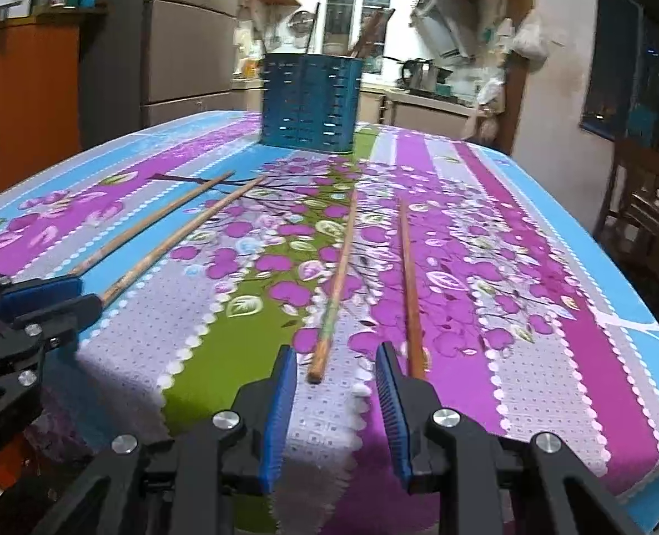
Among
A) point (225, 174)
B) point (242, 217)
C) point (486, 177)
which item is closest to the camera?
point (242, 217)

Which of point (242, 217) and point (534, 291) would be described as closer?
point (534, 291)

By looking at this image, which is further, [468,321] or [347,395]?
[468,321]

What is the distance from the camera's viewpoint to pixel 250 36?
261.7cm

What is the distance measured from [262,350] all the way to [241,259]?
8.1 centimetres

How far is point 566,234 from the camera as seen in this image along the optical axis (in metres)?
0.33

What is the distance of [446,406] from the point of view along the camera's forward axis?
133 mm

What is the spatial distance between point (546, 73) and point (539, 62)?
60 mm

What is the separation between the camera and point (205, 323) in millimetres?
163

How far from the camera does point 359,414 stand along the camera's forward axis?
127mm

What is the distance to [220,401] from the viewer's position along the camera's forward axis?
126mm

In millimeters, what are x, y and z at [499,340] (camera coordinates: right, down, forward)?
(94, 41, 170)

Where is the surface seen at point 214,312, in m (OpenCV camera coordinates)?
(-0.060, 0.024, 0.170)

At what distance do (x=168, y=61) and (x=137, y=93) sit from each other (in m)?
0.15

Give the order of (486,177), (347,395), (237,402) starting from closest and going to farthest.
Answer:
(237,402), (347,395), (486,177)

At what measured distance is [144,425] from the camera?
0.422 feet

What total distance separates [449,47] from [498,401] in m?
2.79

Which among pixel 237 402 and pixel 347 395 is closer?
pixel 237 402

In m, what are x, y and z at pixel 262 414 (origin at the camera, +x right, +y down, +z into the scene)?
(-0.018, 0.039, 0.082)

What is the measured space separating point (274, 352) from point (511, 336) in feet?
0.43

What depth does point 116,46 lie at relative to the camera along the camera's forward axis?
29.82 inches

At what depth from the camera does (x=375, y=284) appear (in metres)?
0.20

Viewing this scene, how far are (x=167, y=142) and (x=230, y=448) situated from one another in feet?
1.83
